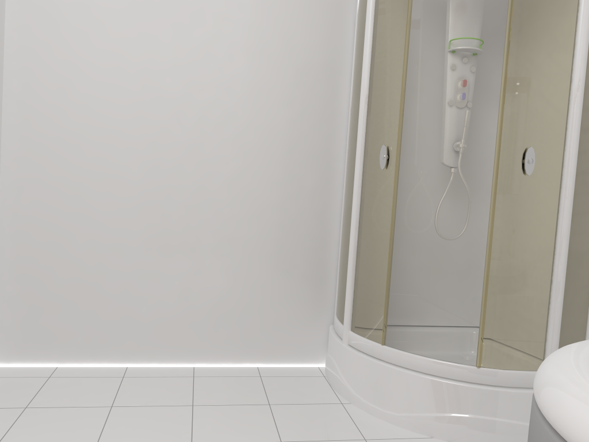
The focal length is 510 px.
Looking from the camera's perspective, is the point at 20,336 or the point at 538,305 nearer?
the point at 538,305

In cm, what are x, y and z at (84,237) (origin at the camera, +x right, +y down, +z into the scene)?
(-104, 8, 252)

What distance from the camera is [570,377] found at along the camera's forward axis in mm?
921

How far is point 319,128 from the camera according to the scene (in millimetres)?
2698

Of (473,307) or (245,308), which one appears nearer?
(245,308)

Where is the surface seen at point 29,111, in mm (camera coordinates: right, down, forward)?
(-1267, -520, 2434)

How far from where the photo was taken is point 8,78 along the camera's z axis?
241 cm

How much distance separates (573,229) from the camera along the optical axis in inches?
78.6

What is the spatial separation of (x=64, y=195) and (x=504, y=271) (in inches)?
80.0

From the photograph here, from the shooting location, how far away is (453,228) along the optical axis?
2.85 metres

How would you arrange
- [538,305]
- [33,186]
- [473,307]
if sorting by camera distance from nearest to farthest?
[538,305], [33,186], [473,307]

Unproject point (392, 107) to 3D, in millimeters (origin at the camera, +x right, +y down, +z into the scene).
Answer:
(423, -487, 2198)

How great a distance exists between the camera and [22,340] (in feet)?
8.21

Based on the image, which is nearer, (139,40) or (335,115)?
(139,40)

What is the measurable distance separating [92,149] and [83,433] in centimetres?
130

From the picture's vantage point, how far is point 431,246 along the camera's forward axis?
284cm

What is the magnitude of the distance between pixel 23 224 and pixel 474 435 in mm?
2223

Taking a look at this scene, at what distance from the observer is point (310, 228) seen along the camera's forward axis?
273 centimetres

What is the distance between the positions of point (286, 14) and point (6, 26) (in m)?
1.34

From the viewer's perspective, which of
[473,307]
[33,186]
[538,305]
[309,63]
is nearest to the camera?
[538,305]

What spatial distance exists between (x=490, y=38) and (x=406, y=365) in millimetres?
1851

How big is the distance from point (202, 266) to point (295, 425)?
3.12ft

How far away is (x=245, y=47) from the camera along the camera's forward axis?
260 cm
